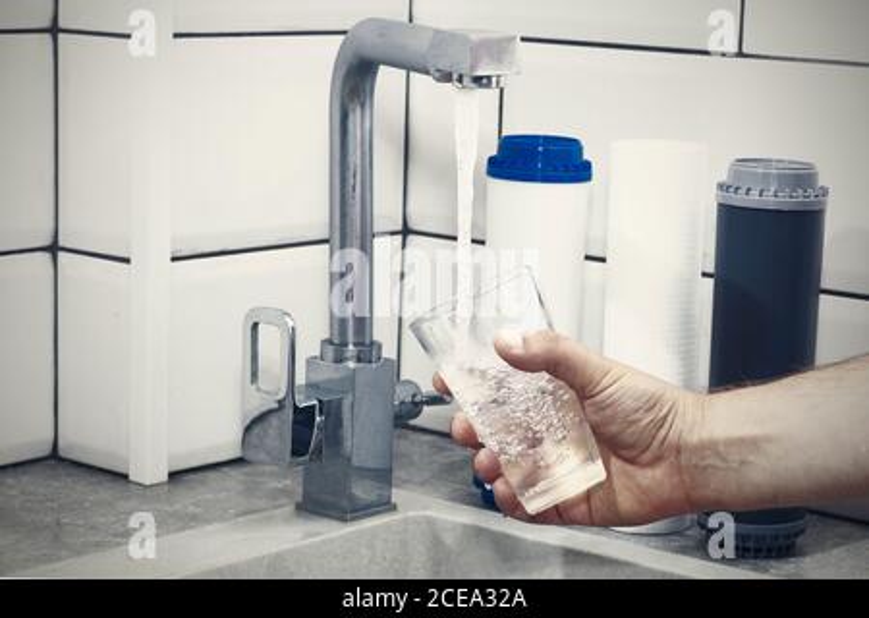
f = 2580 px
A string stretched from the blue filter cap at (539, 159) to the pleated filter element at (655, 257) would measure 0.10 meters.
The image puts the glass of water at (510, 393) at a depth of 1.48 meters.
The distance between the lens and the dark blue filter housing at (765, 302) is 1.62 meters.
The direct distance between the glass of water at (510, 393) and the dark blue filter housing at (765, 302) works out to 0.22 meters.
